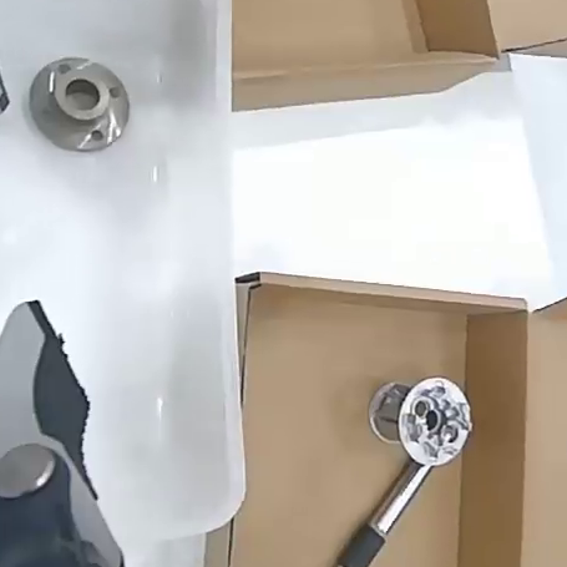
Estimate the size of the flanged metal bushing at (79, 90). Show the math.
Real span: about 5.5 cm
Edges: (79, 57), (79, 151)
Span in the image = 151 - 57 = 94 px
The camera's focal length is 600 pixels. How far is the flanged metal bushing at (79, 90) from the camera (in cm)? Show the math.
Depth = focal length * real span / span in the image = 600 * 5.5 / 94 = 35.1 cm
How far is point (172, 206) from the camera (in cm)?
38.2
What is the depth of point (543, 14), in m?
0.487
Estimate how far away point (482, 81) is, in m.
0.520
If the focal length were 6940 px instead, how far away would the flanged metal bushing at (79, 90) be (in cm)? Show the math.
Depth = focal length * real span / span in the image = 6940 * 5.5 / 94 = 406.1 cm
